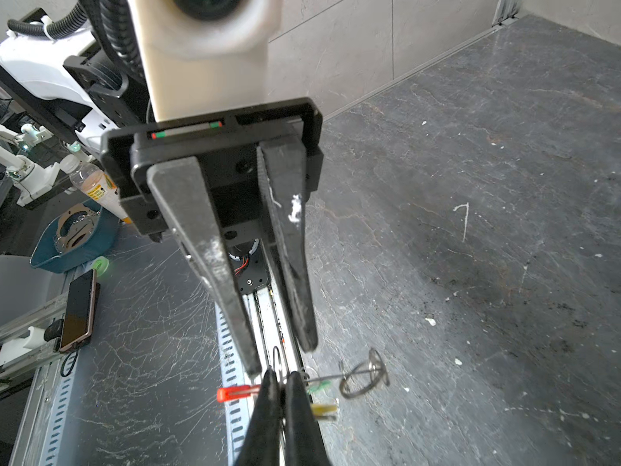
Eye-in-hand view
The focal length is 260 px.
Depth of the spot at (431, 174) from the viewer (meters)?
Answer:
~0.500 meters.
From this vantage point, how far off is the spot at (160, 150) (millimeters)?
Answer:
~102 millimeters.
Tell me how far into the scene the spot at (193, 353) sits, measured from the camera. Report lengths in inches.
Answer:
~17.4 inches.
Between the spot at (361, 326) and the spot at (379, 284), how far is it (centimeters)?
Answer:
~6.8 centimeters.
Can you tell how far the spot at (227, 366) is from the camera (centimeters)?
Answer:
~41.8 centimeters.
